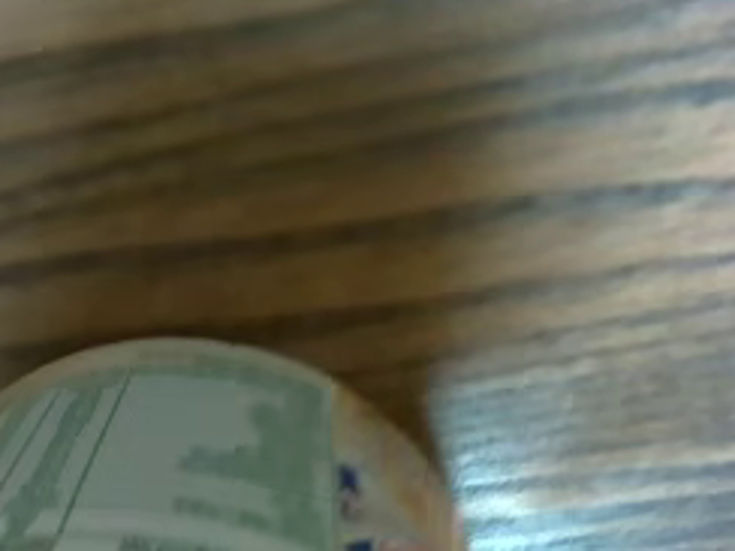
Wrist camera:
Need depth of the surface at (652, 329) from the camera. I need it in cm. Reply in plain English.
Looks like 11cm.

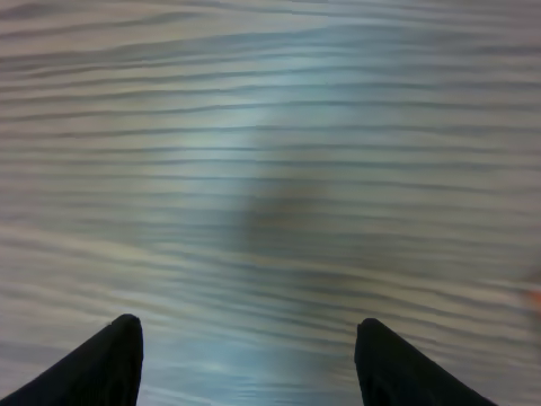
Need depth of the surface at (480, 336) from the camera. I need it in cm. Reply in plain English.
Looks like 20cm.

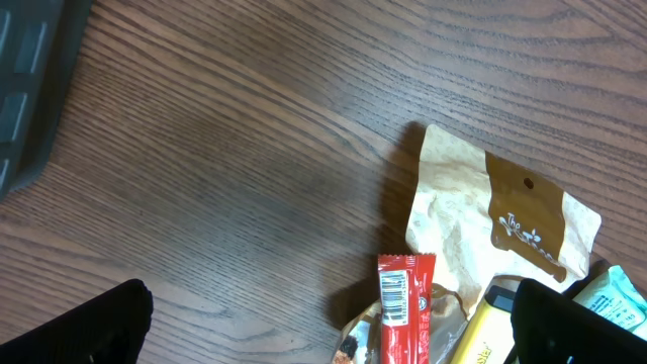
Need depth of the surface at (367, 33) from the camera. I need it in cm. Reply in plain English.
Looks like 20cm.

